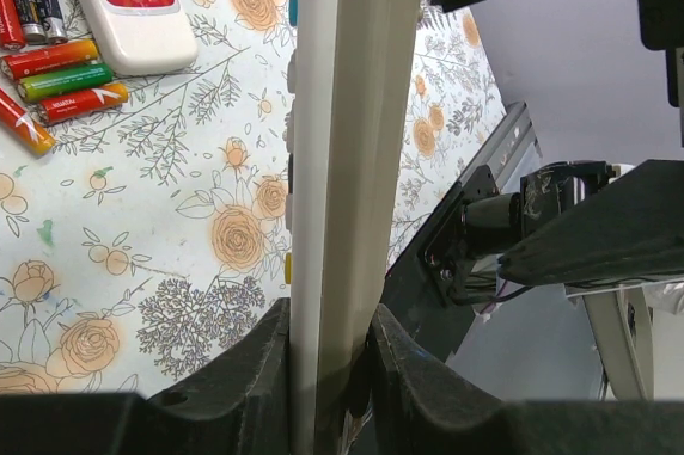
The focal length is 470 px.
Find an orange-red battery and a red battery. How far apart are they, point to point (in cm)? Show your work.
Orange-red battery: at (59, 108), depth ≈ 21.7 cm
Red battery: at (1, 12), depth ≈ 20.5 cm
Offset in the image plane ≈ 4.2 cm
Depth offset = 21.7 - 20.5 = 1.2 cm
Straight-line distance = √(offset in the image plane² + depth offset²) = √(4.2² + 1.2²) = 4.4 cm
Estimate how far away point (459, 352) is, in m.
0.488
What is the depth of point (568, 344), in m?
0.748
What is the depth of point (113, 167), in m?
0.243
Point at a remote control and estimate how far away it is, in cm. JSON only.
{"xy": [139, 24], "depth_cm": 24.4}
